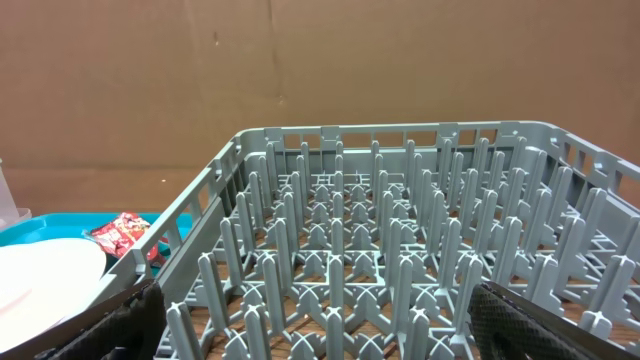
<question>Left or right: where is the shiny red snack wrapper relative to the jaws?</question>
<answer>left</answer>
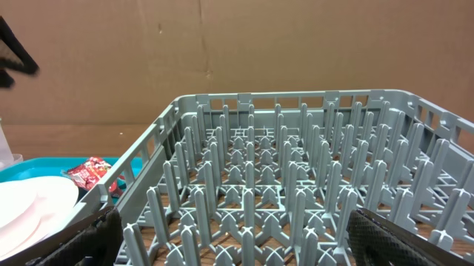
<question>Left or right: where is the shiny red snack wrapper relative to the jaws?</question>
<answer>left</answer>
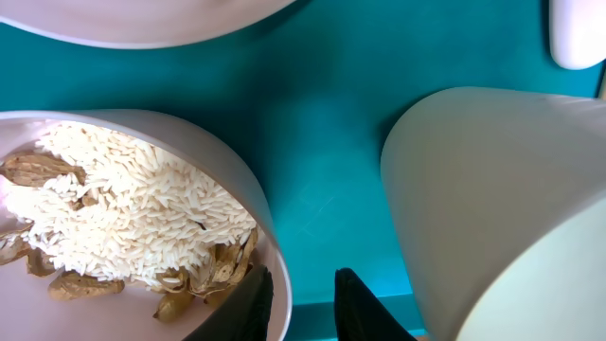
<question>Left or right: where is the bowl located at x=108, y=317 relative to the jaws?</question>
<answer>left</answer>
